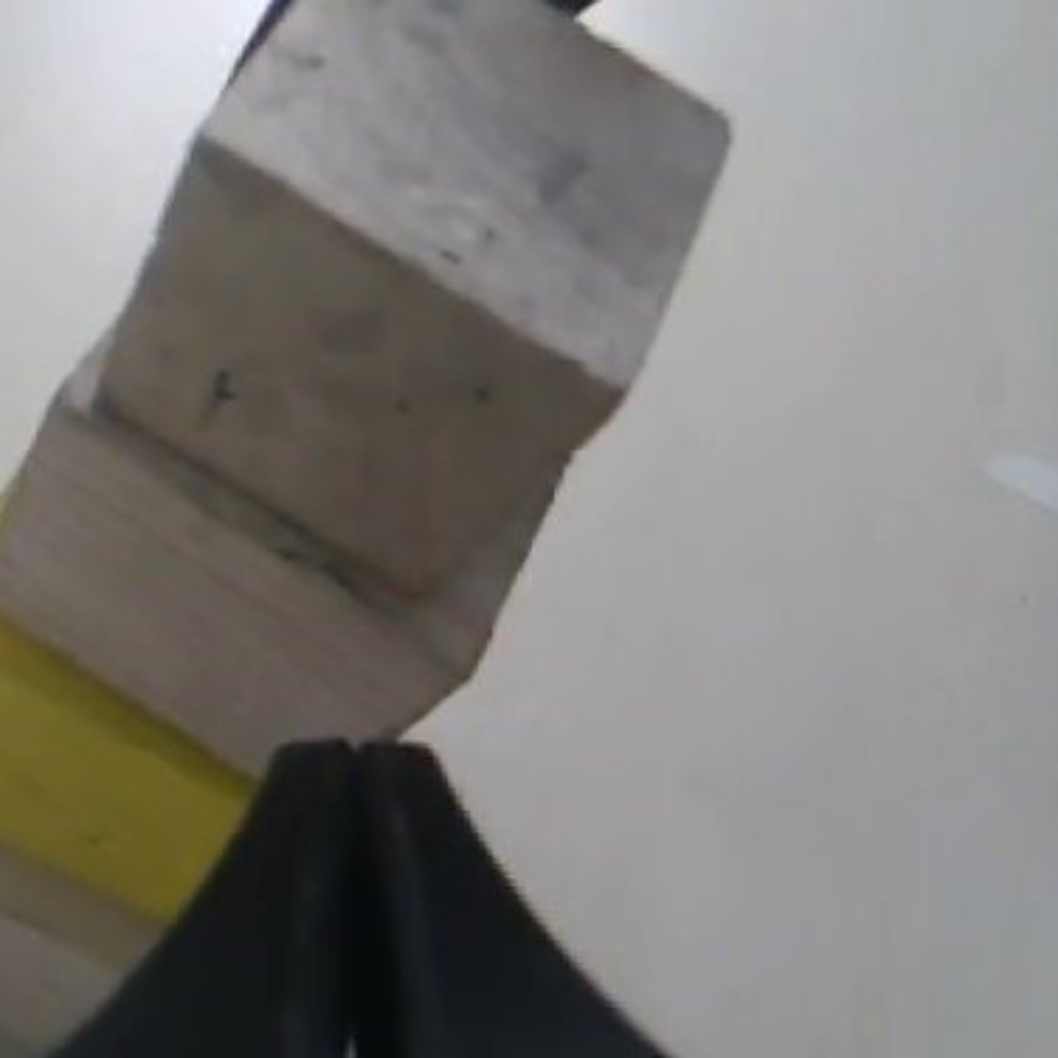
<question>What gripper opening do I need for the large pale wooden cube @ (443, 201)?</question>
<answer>3.7 centimetres</answer>
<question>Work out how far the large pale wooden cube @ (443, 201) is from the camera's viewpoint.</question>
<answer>10.8 centimetres</answer>
